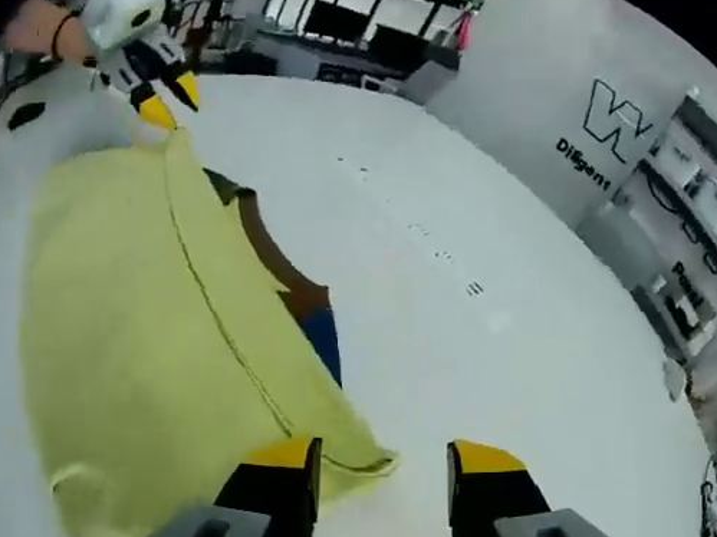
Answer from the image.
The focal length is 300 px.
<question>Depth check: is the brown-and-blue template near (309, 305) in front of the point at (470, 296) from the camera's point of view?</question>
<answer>yes</answer>
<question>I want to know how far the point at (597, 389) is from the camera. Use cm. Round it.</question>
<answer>25</answer>
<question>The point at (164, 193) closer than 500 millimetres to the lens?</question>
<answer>yes</answer>
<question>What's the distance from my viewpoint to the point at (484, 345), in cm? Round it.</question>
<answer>24</answer>
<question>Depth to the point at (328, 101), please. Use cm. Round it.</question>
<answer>60</answer>
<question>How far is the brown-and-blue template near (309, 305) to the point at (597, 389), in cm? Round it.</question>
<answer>34</answer>
